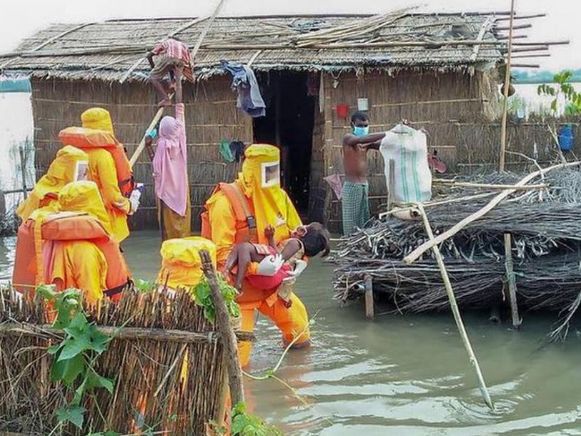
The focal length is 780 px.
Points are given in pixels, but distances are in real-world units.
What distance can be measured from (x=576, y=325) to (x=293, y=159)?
341 inches

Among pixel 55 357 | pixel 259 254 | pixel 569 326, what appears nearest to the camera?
pixel 55 357

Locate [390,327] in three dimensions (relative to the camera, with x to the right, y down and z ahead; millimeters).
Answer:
(872, 956, 6785)

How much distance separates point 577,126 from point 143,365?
8661mm

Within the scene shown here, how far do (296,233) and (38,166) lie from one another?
7608 mm

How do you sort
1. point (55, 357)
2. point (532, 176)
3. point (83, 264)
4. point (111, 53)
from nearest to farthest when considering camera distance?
point (55, 357), point (83, 264), point (532, 176), point (111, 53)

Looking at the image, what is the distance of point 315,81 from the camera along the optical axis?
38.1 feet

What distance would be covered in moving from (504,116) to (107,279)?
512cm

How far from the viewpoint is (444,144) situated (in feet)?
34.6

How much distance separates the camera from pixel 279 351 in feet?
20.5

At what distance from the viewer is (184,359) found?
3.13m

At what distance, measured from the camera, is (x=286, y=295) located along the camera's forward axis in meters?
5.38

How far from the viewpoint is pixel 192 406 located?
315 cm

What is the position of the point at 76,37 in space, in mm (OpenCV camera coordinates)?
(-3505, -2950, 12749)

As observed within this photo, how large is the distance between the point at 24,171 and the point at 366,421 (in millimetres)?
8529

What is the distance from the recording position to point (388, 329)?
673cm

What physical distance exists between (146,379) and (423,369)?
10.1 feet

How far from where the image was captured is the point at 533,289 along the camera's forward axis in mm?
6479

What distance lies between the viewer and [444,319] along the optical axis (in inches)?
273

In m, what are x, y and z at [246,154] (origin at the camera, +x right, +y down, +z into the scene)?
(-0.30, -0.44, 5.42)

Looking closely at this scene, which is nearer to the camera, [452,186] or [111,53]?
[452,186]

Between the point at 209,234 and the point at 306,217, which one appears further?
the point at 306,217
